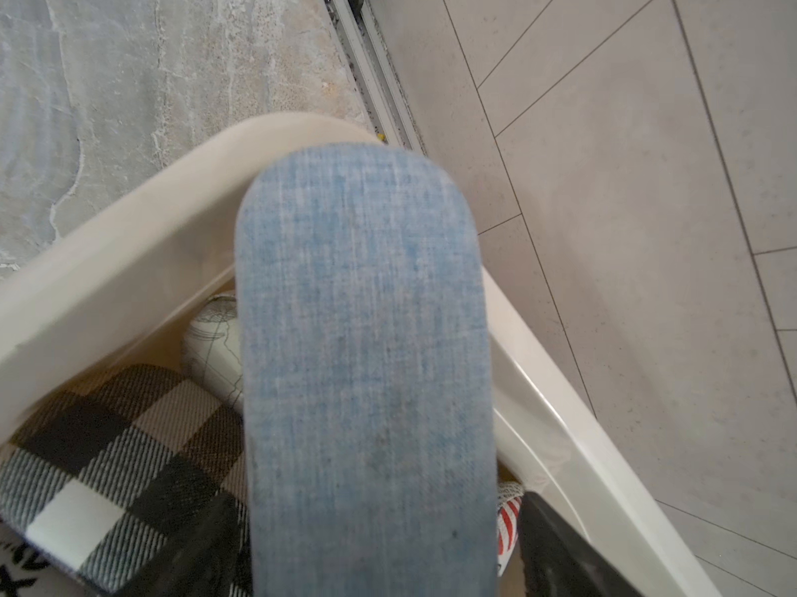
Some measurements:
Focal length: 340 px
In 3D, how far are the fingertips from the light blue case @ column 363, row 361? Use centimeters. Tell me briefly.
Answer: The gap is 5.0 centimetres.
